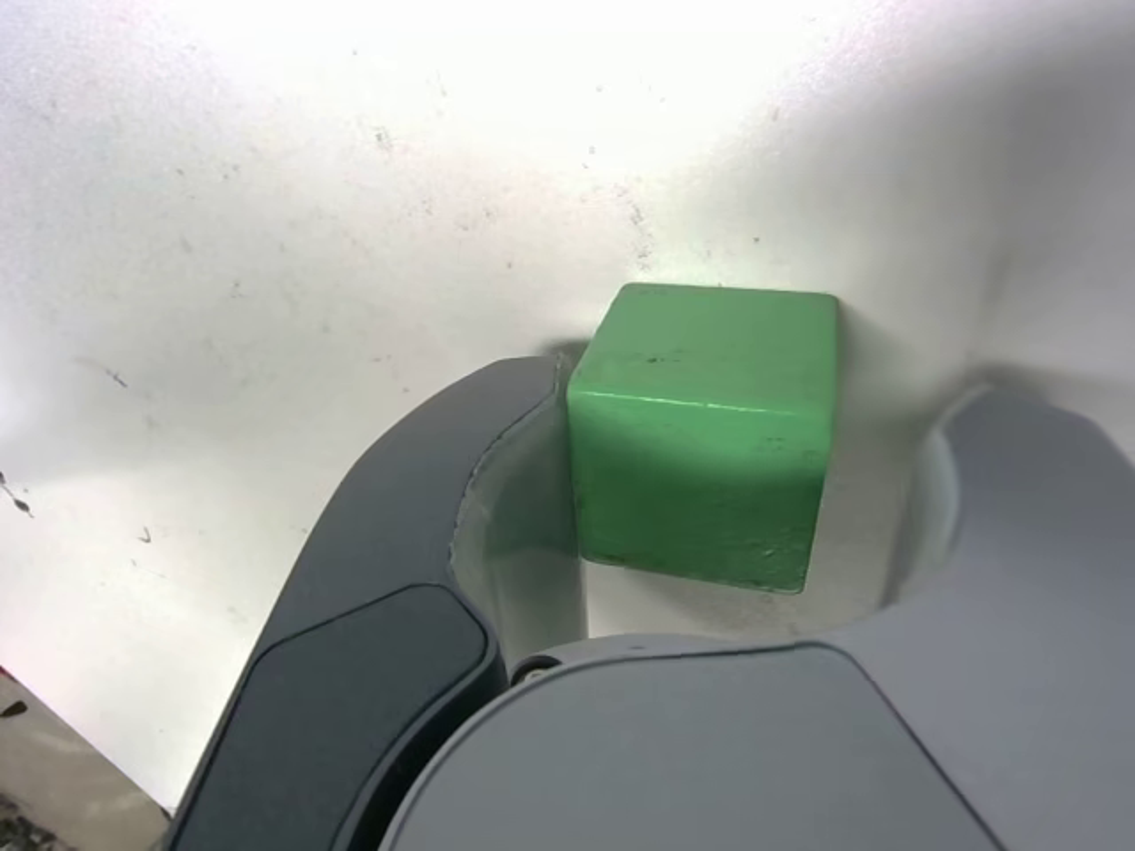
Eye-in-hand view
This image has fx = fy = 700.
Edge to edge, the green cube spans 39 millimetres.
